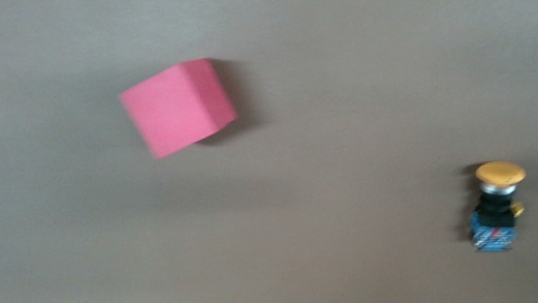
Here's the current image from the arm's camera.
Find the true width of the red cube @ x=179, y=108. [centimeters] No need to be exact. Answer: ~8 cm.
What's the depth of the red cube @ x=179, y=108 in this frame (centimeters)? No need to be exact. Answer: ~32 cm.
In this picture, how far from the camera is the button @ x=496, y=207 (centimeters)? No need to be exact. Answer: ~36 cm.
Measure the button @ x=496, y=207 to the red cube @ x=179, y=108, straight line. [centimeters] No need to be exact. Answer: ~28 cm.
